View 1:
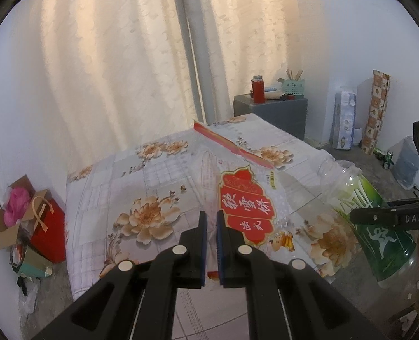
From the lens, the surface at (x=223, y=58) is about 99.7 centimeters away.
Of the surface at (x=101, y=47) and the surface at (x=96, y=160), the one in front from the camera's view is the surface at (x=101, y=47).
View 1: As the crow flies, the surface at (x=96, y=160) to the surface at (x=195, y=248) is 124.2 centimeters.
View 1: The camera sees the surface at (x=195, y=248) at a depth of 8.1 centimeters.
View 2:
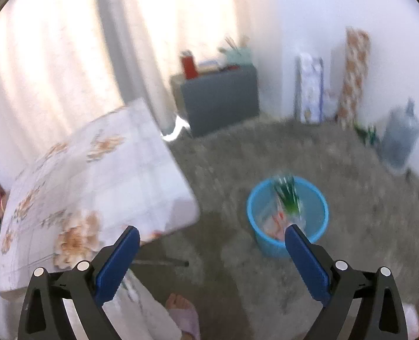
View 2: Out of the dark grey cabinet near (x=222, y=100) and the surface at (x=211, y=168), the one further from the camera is the dark grey cabinet near (x=222, y=100).
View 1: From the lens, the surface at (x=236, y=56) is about 103.0 centimeters away.
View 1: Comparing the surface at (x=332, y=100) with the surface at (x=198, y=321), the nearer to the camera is the surface at (x=198, y=321).
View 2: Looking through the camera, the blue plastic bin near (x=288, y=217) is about 54.1 centimeters away.
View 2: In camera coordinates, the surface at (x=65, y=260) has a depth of 19.6 centimeters.
